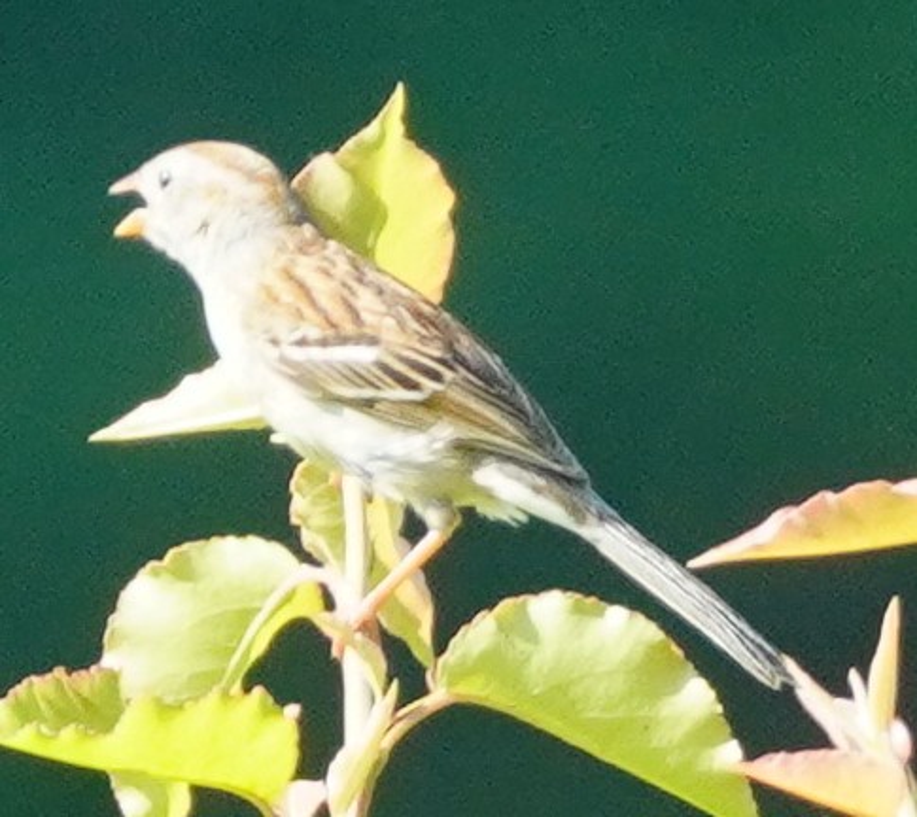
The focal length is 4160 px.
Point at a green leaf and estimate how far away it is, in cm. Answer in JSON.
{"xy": [205, 615], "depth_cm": 56.5}
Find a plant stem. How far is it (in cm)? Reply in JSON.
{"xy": [354, 596], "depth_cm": 55.3}
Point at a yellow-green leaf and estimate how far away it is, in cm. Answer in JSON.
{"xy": [386, 201], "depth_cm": 58.7}
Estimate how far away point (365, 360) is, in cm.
84.3
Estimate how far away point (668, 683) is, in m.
0.54
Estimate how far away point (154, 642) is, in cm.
56.6
